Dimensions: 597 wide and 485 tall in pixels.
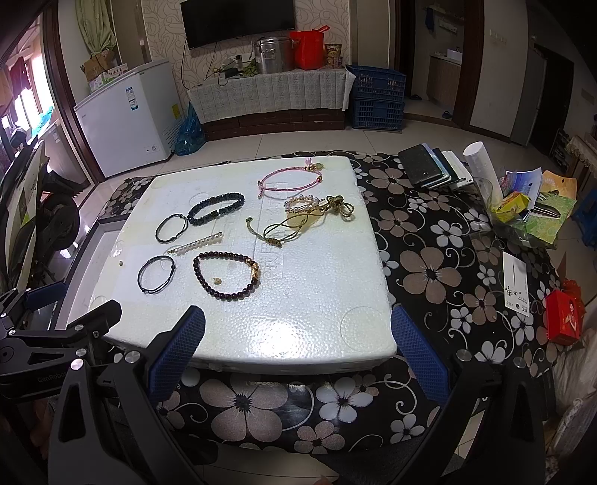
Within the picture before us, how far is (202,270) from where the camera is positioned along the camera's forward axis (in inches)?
8.37

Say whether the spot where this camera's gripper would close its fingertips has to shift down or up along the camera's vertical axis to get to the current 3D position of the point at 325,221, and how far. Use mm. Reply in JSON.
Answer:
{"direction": "up", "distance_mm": 62}

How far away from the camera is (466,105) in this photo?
1551 mm

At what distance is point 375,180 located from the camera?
1.442ft

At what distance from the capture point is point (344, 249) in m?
0.218

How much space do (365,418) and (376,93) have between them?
1817 mm

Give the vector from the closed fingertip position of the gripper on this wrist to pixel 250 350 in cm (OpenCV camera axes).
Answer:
(-3.6, 4.5, 3.4)

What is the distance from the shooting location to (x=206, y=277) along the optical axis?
20.7 cm

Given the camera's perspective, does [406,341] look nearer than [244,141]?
Yes

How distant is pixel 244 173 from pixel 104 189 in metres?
2.012

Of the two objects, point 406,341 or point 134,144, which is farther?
point 134,144

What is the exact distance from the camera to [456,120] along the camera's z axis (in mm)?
1807

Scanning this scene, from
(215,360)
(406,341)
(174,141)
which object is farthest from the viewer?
(174,141)

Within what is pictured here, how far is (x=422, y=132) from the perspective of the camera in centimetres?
159.6

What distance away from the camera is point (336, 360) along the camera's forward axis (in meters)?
0.155

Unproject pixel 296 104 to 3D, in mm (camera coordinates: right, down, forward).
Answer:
(8, -1002, 1421)

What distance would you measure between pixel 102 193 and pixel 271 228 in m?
2.066

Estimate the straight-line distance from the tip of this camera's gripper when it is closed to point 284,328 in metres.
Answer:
0.054

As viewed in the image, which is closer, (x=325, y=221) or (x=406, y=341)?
(x=406, y=341)

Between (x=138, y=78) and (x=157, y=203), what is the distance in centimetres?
151.1

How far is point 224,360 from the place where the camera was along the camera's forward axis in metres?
0.161

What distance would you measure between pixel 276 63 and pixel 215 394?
1748 mm

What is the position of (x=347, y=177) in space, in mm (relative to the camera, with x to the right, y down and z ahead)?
(71, -92, 295)

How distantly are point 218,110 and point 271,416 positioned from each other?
5.912 feet

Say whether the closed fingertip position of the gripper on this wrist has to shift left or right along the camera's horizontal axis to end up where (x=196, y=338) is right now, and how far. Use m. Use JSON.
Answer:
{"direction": "left", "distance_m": 0.048}

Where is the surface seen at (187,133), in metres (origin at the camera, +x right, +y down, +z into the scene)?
(-0.872, -0.901, 1.555)

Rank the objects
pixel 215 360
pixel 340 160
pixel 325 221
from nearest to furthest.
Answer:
pixel 215 360, pixel 325 221, pixel 340 160
